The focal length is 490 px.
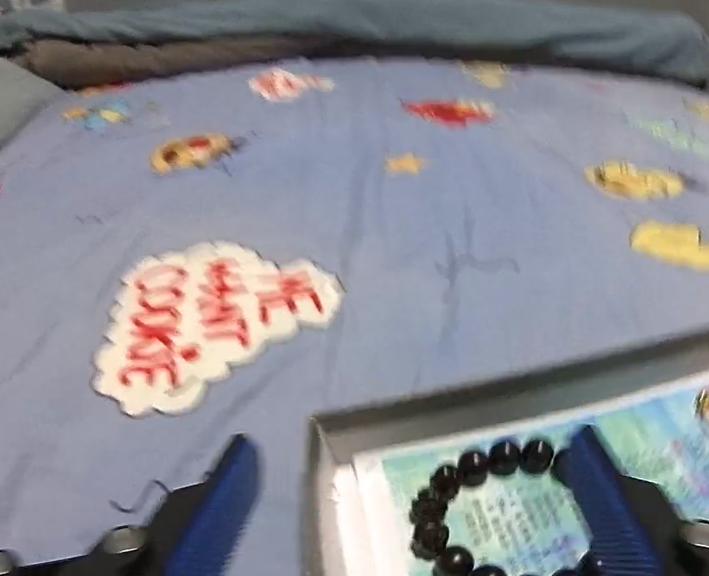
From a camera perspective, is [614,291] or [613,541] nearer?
[613,541]

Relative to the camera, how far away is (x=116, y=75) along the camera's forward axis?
88.0 cm

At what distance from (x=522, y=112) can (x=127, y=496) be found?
66.4 cm

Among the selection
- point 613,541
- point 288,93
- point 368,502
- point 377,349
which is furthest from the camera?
point 288,93

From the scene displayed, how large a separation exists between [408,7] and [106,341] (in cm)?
95.1

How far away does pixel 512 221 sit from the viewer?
37.6 cm

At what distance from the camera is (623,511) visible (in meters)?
0.074

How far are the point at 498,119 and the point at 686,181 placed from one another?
0.856 ft

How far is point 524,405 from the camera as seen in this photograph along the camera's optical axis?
207 mm

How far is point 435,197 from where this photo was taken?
0.418m

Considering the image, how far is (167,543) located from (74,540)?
0.149 m

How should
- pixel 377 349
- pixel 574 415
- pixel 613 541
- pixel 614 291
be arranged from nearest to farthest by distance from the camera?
pixel 613 541 < pixel 574 415 < pixel 377 349 < pixel 614 291

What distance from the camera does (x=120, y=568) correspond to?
2.62 inches

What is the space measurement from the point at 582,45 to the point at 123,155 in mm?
949

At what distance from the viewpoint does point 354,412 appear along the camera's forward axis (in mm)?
198

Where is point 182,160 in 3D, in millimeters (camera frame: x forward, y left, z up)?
(514, 194, 142)

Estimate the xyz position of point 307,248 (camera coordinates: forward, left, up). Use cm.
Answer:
(35.4, 3.5, 2.9)

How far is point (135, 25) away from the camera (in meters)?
0.879

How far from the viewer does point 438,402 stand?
20.1 centimetres

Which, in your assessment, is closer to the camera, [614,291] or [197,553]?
[197,553]

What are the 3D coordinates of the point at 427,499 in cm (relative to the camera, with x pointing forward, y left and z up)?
(18.1, -2.8, -8.4)

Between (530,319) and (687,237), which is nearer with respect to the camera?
(530,319)

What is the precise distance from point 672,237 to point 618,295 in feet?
0.389
